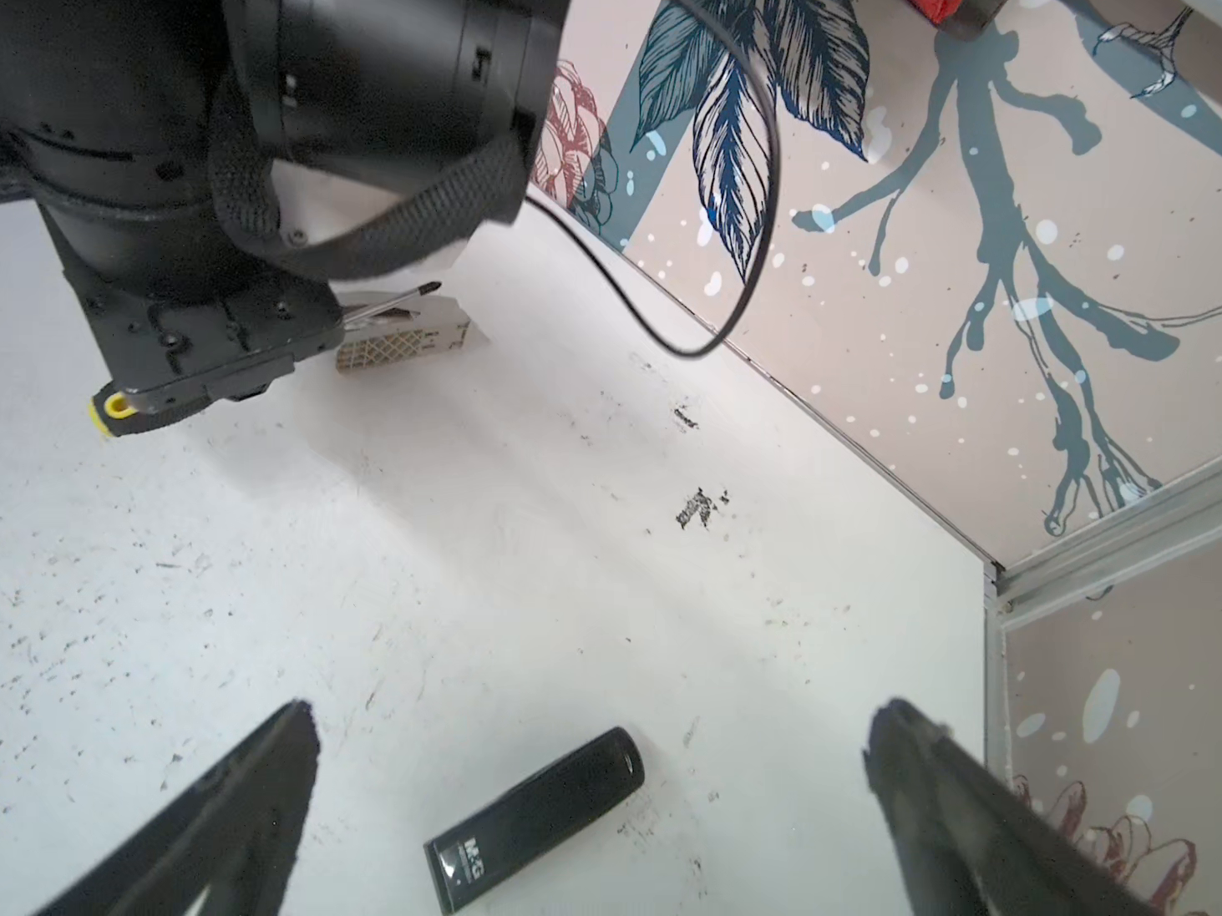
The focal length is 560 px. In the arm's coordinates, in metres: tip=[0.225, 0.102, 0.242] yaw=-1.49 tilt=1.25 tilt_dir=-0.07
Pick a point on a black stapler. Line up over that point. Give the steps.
Black stapler: pixel (534, 817)
Spot straight below the gripper: (374, 877)
Gap right in the picture ≈ 0.062 m
Gap up in the picture ≈ 0.022 m
Picture right, in the arm's axes = (cos(yaw), sin(yaw)) = (cos(-1.49), sin(-1.49)) = (0.081, -0.997)
Picture up, in the arm's axes = (-sin(yaw), cos(yaw)) = (0.997, 0.081)
Move = gap right × picture right + gap up × picture up = 0.062 × (0.081, -0.997) + 0.022 × (0.997, 0.081) = (0.027, -0.060) m
Target = tip + move = (0.225, 0.102) + (0.027, -0.060) = (0.252, 0.042) m
Length of the move = √(0.027² + (-0.060)²) = 0.066 m
Lined up to begin with (within 0.02 m)? 0.066 ≥ 0.02, so no
